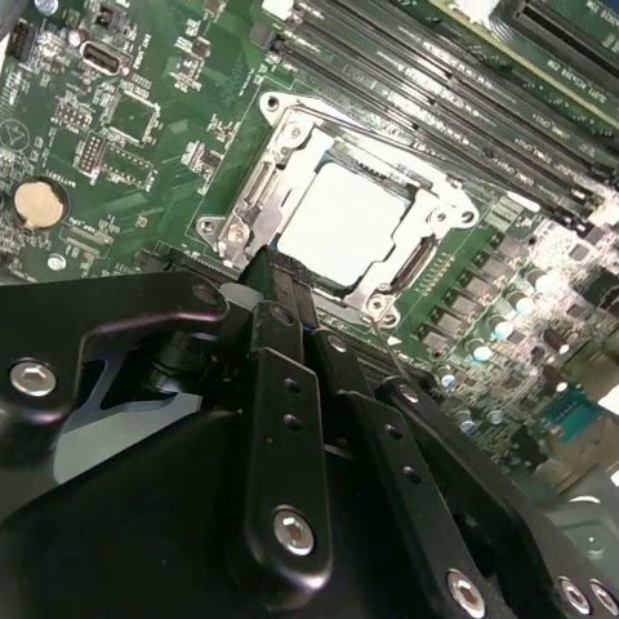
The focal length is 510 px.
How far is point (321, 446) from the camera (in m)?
0.083
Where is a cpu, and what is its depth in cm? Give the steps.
Pixel: (352, 225)
Edge pixels: (302, 198), (386, 254)
Span in pixels = √((386 − 302)² + (254 − 198)²) = 101 px
Physical span ≈ 4.4 cm
Distance from the camera = focal length × physical span / span in pixels = 510 × 4.4 / 101 = 22.2 cm
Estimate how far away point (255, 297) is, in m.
0.141
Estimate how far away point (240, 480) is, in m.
0.072
